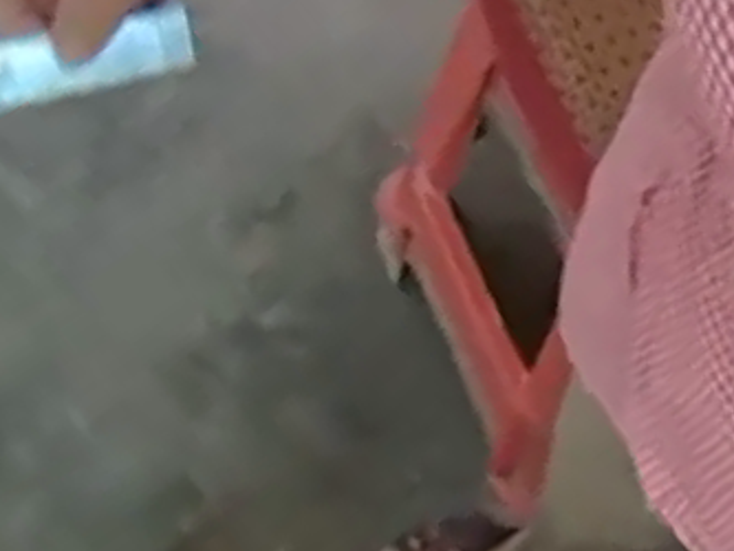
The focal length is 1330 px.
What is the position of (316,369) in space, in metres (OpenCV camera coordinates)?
(-0.052, 0.096, 1.383)

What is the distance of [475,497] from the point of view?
51.44 inches

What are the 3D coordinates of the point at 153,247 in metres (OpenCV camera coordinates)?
(-0.222, -0.029, 1.399)

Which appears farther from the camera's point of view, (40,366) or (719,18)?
(40,366)

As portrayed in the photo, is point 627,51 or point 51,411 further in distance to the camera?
point 51,411

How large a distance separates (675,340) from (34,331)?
0.96m

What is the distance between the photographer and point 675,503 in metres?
0.55

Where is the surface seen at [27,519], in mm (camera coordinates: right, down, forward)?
(-314, 225, 1273)

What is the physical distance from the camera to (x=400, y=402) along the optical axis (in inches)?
54.08

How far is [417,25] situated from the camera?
59.24 inches

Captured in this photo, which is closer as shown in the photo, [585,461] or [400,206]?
[585,461]

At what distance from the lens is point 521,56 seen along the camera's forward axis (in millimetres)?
849

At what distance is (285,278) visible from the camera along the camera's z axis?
142.8 centimetres

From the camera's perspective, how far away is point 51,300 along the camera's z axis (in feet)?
4.40

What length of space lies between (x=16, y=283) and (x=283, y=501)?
33.8 cm

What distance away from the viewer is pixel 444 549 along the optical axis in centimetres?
125.3

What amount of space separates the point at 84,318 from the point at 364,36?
0.44 metres

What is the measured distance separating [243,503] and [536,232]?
0.41m

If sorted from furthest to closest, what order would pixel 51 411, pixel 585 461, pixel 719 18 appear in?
pixel 51 411 > pixel 585 461 > pixel 719 18

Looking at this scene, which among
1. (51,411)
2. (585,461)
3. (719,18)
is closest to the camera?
(719,18)

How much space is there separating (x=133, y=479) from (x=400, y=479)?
0.26 metres

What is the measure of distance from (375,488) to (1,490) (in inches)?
13.95

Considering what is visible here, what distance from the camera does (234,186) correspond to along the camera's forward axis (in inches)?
56.53
